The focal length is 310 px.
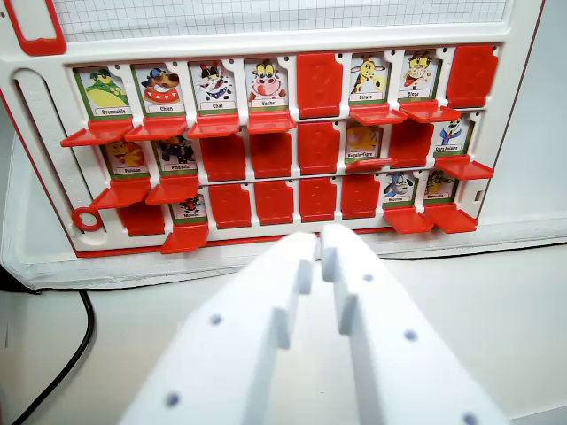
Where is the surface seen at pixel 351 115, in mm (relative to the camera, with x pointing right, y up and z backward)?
(41, 52, -187)

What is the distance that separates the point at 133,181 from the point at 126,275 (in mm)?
81

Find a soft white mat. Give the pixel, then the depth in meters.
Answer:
(532,133), 0.270 meters

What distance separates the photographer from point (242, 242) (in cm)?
23.8

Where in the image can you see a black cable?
(69,365)

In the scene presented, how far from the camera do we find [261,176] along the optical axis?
21.2cm

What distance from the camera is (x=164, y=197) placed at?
0.188m

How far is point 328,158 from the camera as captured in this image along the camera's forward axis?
210 mm

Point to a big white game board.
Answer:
(266, 35)

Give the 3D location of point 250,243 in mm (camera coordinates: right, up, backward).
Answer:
(-27, -33, -240)

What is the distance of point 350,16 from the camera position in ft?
0.557

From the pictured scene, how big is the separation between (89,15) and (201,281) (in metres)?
0.189

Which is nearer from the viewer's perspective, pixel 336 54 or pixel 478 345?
pixel 336 54

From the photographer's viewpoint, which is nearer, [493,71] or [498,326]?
[493,71]

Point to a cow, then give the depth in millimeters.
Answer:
(267, 82), 188 millimeters

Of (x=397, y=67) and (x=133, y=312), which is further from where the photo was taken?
(x=133, y=312)

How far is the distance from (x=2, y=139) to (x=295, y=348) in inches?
11.70

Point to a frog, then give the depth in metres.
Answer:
(104, 88), 0.179 metres

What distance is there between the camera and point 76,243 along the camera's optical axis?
0.738ft

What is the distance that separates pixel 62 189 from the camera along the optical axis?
20.5cm

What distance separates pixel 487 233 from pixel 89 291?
0.329 metres

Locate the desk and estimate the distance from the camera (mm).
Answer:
(496, 292), 248 mm

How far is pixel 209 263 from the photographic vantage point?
0.242 m
